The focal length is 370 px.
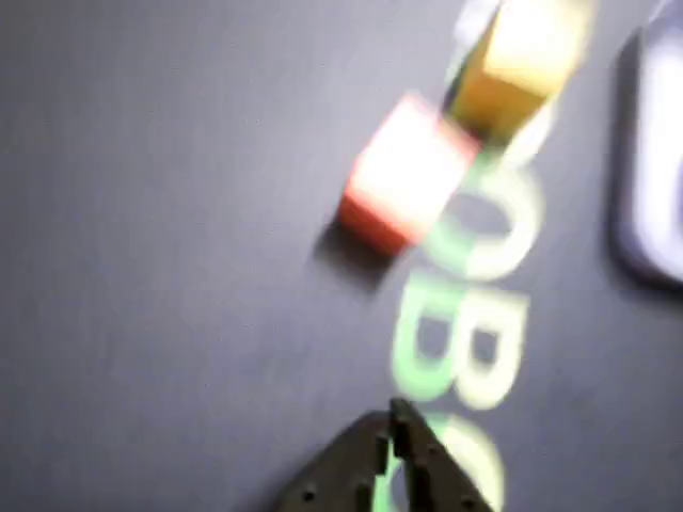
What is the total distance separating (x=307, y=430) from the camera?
0.384 ft

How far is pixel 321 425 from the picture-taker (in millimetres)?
118

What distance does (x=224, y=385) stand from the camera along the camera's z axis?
0.115 metres

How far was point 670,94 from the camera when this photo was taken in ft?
0.521

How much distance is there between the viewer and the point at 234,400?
0.115 metres
